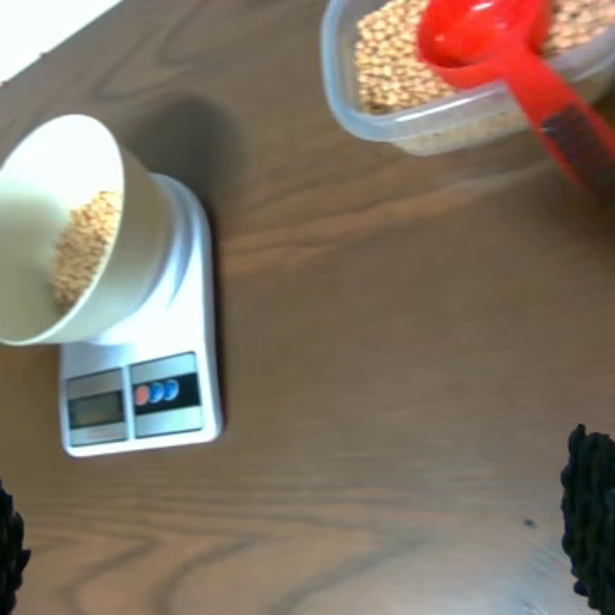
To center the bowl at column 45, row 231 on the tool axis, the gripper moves 187 mm to the left and 63 mm down.
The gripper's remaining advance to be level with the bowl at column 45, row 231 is 365 mm.
